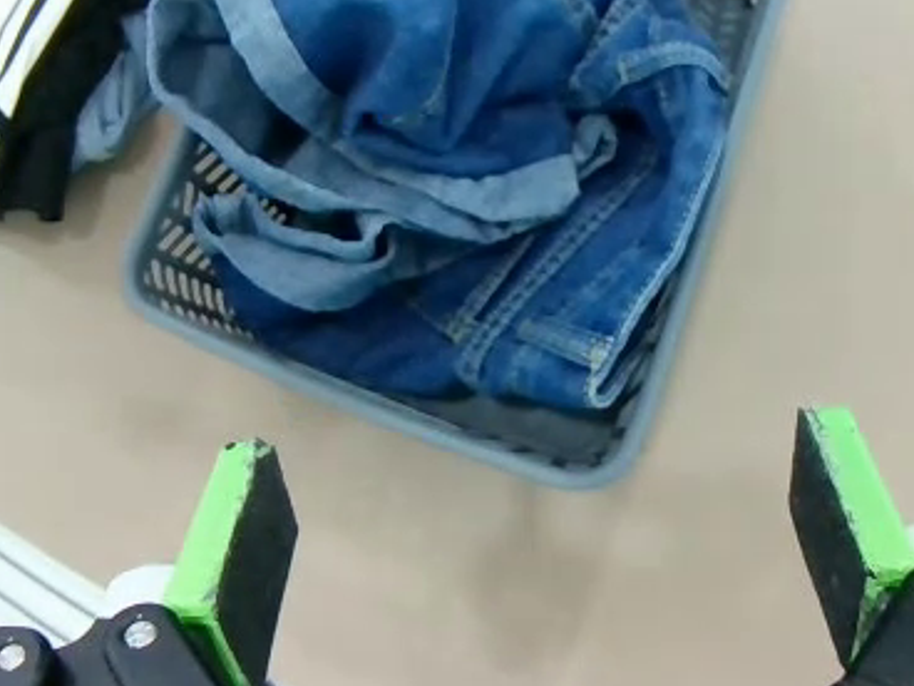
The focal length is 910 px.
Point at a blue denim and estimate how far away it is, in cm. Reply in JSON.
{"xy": [567, 142], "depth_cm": 42.4}
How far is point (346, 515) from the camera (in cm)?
43.1
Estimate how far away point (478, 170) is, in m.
0.41
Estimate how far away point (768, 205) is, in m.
0.47
